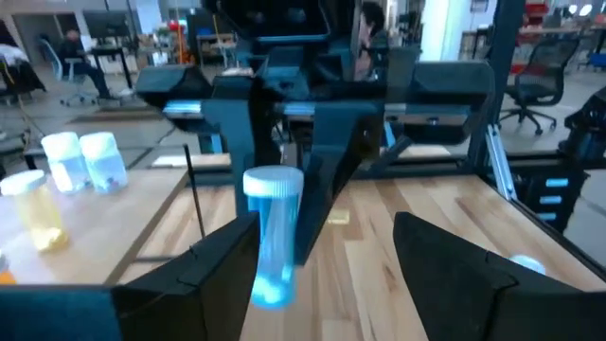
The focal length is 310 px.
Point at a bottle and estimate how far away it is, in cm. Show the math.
Location: (98, 143)
Edge pixels: (95, 134), (114, 191)
Size in pixels = √((114 − 95)² + (191 − 134)²) = 60 px
Actual size ≈ 6.7 cm
Distance = focal length × actual size ÷ size in pixels = 310 × 6.7 ÷ 60 = 34.6 cm
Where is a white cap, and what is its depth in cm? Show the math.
Location: (275, 181)
Edge pixels: (243, 181), (303, 181)
Size in pixels = 303 − 243 = 60 px
Actual size ≈ 2.7 cm
Distance = focal length × actual size ÷ size in pixels = 310 × 2.7 ÷ 60 = 13.9 cm
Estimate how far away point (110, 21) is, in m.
4.506
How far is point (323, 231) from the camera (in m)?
0.511
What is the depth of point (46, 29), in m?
4.497
